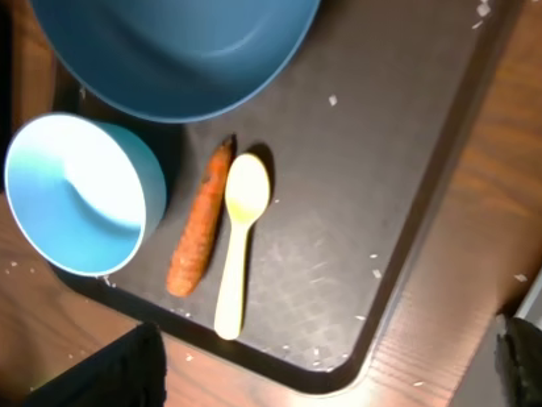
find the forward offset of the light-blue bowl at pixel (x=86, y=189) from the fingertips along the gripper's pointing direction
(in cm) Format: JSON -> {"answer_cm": 25.6}
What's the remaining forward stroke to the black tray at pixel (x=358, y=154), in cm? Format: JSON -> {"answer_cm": 21.2}
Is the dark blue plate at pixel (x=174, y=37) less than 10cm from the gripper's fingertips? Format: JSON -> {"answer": false}
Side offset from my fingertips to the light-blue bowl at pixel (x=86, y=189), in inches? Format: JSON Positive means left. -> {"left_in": 7.9}
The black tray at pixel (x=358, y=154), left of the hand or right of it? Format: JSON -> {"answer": "right"}
